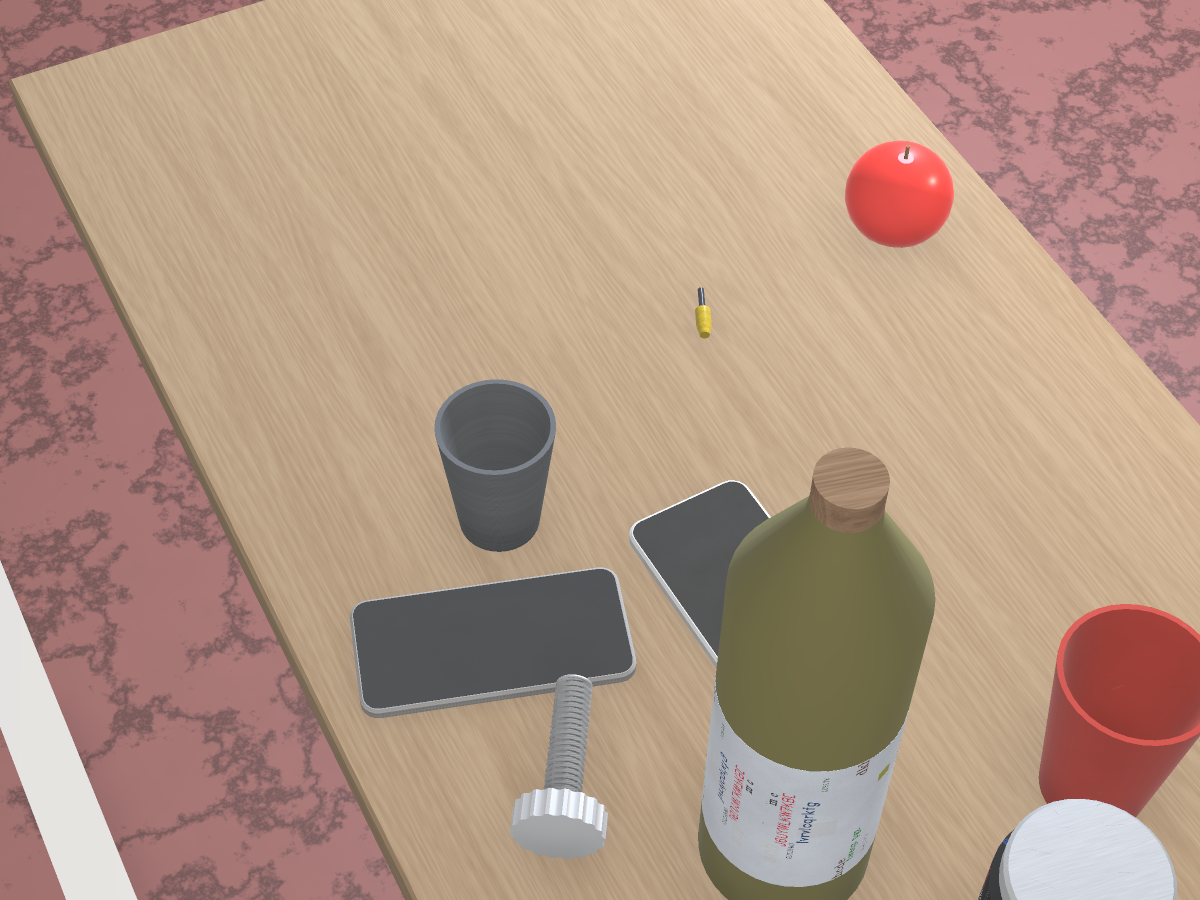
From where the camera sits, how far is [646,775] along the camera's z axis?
105.2 centimetres

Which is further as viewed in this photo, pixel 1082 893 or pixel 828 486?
pixel 1082 893

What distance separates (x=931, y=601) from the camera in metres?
0.84

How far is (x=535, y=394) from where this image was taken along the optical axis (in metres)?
1.10

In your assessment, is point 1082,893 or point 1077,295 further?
point 1077,295

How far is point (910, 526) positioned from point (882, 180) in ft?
0.75

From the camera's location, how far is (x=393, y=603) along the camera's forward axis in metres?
1.10

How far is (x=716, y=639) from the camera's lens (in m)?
1.09

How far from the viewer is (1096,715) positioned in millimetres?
1049

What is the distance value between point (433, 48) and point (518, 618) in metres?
0.48

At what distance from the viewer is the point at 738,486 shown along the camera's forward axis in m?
1.16

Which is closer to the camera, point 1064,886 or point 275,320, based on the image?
point 1064,886

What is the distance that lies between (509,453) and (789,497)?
0.17 m

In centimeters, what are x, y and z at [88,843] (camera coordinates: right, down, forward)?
(-16.4, 12.6, 64.5)

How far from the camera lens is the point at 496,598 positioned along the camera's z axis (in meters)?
1.11

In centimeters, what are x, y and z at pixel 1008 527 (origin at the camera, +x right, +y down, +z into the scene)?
(23.4, 4.4, 115.2)

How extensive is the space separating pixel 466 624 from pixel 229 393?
0.23 metres
